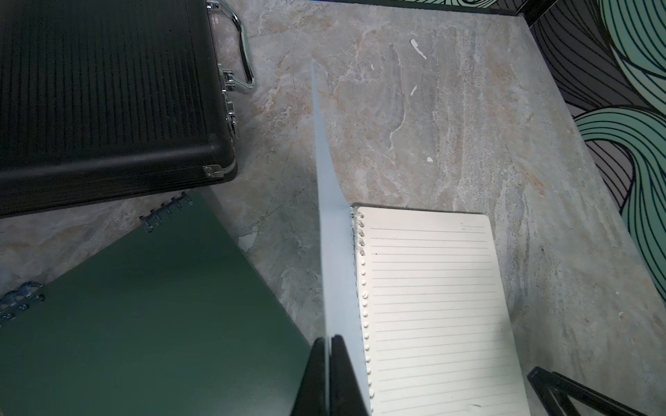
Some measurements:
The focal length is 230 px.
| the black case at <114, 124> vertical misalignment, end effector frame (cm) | up 6 |
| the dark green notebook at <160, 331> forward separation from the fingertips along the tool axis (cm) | 7 |
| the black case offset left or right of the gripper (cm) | left 16 |
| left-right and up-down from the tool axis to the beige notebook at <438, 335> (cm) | right 11, then down 13 |
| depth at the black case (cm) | 17 |
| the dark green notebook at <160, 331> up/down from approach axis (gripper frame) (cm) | down 8 |
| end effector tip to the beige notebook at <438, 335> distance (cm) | 20 |
